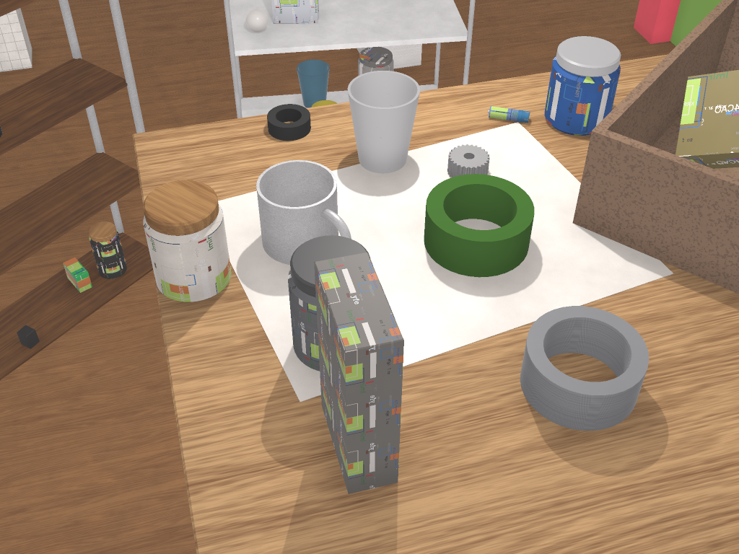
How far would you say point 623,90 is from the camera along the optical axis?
1173 millimetres

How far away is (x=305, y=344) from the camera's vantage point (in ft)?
2.599

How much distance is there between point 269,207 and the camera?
0.879 metres

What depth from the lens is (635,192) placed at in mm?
900

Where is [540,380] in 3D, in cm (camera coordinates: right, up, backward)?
(14.6, -8.8, -75.7)

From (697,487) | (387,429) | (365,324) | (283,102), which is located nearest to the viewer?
(365,324)

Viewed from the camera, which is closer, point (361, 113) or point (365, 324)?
point (365, 324)

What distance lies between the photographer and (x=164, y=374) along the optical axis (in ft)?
6.683

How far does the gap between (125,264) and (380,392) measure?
175.0 centimetres

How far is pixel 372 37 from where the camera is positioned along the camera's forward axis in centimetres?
194.5

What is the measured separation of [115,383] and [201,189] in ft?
4.209

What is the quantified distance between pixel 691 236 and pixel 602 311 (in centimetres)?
15.6

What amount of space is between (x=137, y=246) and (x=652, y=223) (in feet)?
5.591

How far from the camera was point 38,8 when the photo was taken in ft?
10.992

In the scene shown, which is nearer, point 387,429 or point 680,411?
point 387,429

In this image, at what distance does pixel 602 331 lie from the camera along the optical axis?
804mm

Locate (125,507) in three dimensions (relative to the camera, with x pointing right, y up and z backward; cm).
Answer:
(-48.9, -46.3, -178.2)
